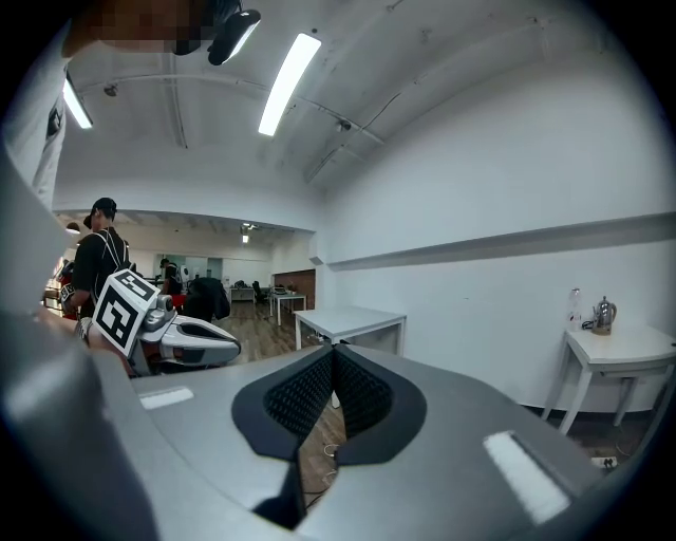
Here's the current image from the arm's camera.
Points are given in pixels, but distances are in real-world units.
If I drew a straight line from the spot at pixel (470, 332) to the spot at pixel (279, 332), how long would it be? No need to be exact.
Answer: 3.4 m.
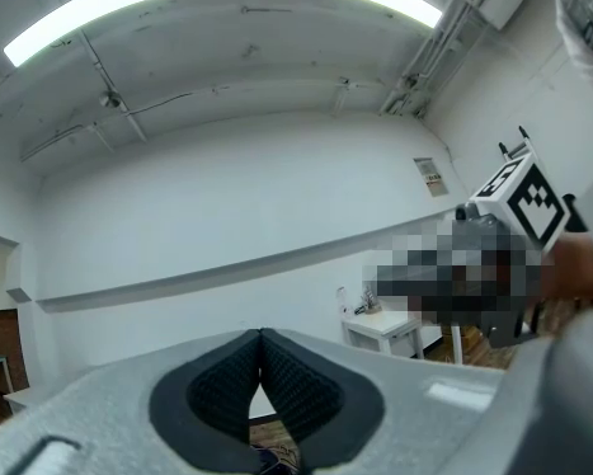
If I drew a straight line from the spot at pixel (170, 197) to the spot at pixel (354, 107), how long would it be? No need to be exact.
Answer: 2.6 m.
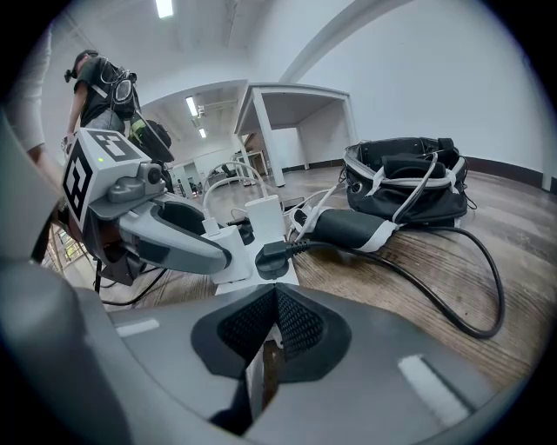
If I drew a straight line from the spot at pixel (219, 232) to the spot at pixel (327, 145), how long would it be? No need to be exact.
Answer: 1.8 m.
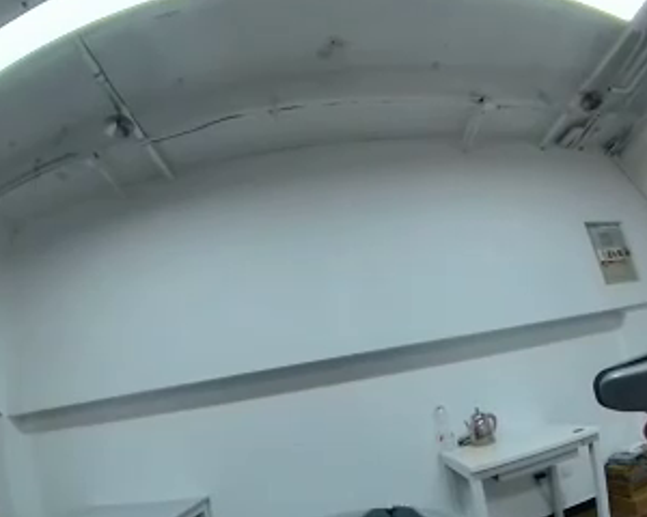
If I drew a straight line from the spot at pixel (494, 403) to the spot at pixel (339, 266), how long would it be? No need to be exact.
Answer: 1.4 m.
